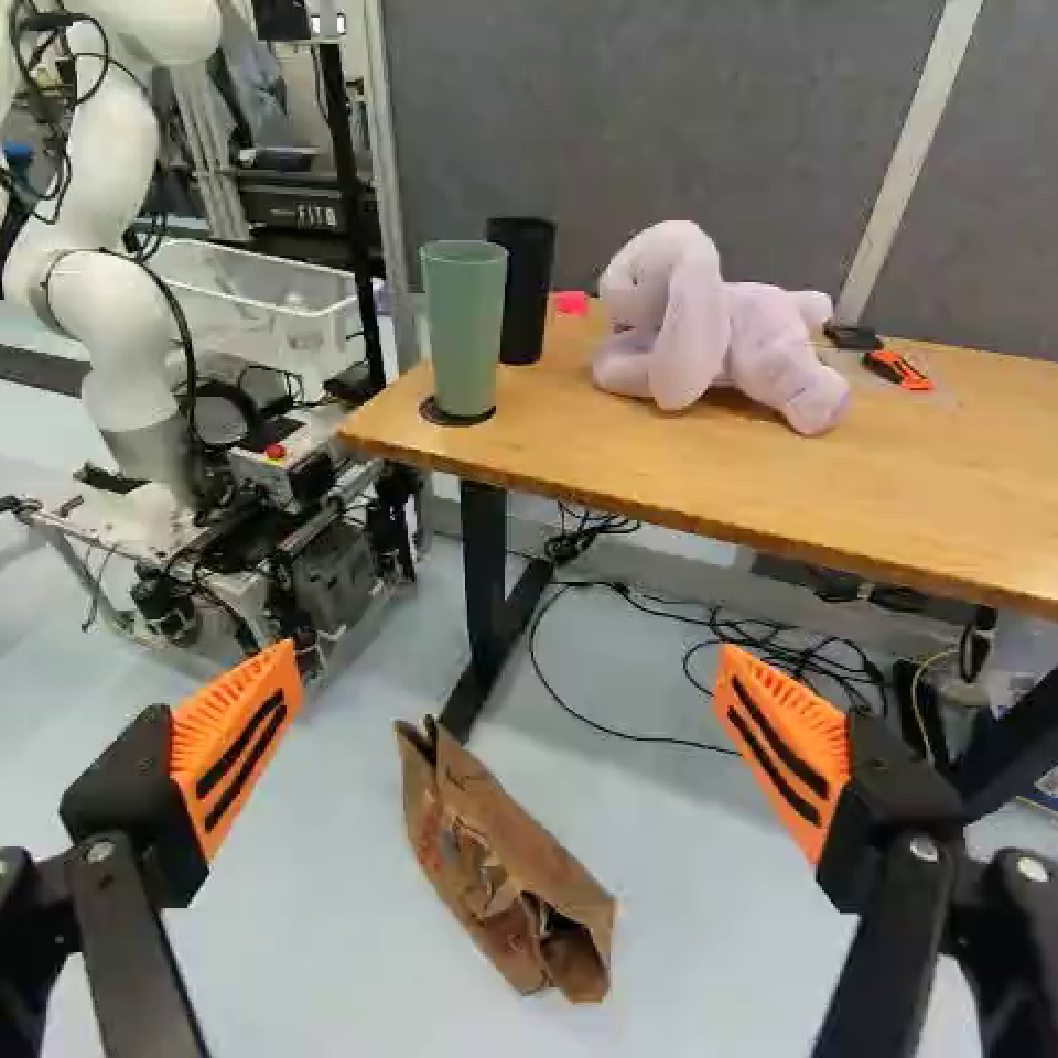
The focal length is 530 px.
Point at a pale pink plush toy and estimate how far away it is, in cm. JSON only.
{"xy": [721, 331], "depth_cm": 56.0}
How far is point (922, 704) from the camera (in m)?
1.092
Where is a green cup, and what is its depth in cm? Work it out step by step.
Pixel: (461, 318)
Opposite edges: (428, 332), (501, 332)
Apparent size = 501 - 428 = 73 px
Physical size ≈ 7.6 cm
Depth = focal length × physical size / apparent size = 530 × 7.6 / 73 = 55.2 cm
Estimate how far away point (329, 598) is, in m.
1.079
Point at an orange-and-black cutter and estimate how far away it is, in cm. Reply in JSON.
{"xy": [900, 373], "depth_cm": 69.8}
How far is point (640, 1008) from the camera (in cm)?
75.3
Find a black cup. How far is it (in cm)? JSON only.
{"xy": [525, 287], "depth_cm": 64.8}
